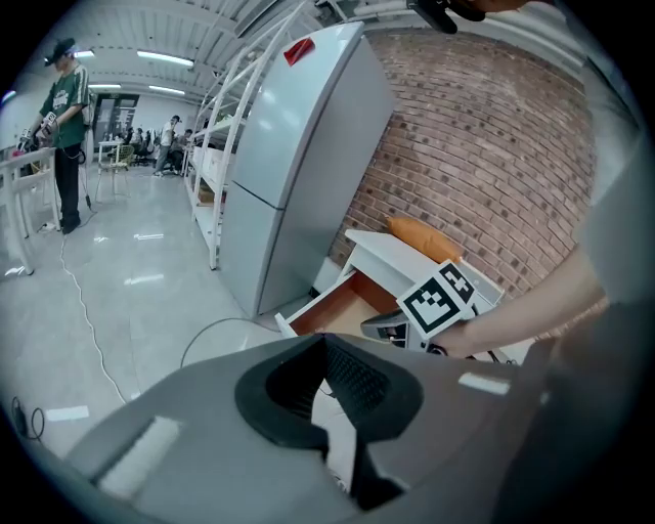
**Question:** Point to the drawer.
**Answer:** 344,305

